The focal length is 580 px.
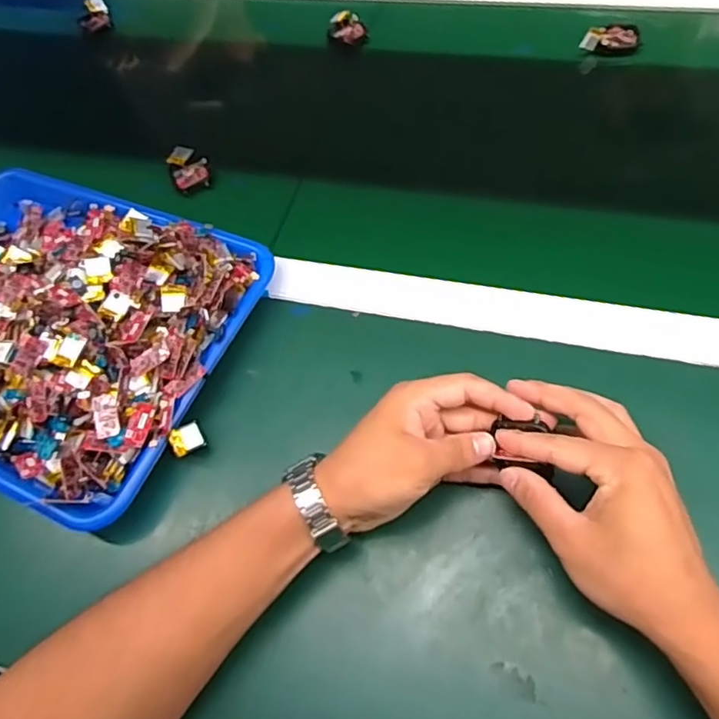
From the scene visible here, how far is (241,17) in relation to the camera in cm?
109.6

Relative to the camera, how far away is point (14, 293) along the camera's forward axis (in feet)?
1.669

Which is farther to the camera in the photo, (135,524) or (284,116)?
(284,116)

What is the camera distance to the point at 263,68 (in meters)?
1.236

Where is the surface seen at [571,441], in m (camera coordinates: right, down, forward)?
(0.119, 0.046, 0.321)

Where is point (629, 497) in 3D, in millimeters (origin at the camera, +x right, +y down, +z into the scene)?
(137, 70, 292)

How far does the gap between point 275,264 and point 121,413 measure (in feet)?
0.549

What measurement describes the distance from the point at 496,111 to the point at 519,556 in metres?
0.618

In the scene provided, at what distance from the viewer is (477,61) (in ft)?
2.363

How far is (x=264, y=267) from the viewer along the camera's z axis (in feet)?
1.559

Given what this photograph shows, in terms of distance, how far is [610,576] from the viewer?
291 mm

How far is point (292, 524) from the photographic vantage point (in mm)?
353

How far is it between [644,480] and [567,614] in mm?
114

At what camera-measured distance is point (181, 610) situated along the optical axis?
0.340m

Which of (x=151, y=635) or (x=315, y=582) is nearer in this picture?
(x=151, y=635)

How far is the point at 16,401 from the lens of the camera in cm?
45.2

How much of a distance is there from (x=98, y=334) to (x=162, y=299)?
0.053 meters

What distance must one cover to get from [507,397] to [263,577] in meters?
0.177

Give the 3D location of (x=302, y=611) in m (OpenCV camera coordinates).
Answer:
(-0.034, 0.156, 0.380)

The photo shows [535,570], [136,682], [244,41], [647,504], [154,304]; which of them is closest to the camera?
[647,504]

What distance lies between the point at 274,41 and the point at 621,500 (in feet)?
3.948

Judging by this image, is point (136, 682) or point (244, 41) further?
point (244, 41)

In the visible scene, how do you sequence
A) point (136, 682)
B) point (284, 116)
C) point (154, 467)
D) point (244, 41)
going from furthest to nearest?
point (284, 116) > point (244, 41) > point (154, 467) > point (136, 682)
